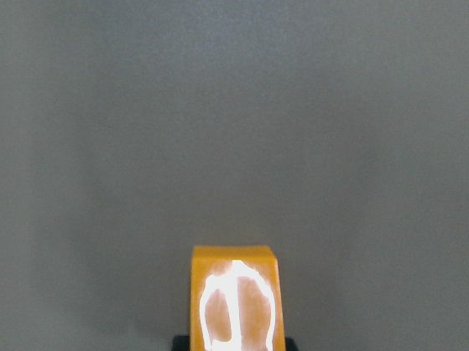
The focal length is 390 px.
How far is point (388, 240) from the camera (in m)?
0.159
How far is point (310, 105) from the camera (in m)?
0.160
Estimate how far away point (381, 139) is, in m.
0.159
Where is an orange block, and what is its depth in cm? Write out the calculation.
Position in the image: (237, 308)
Opposite edges: (190, 298), (280, 298)
Size in pixels = 280 - 190 = 90 px
Real size ≈ 2.9 cm
Distance = focal length · real size / size in pixels = 390 · 2.9 / 90 = 12.6 cm
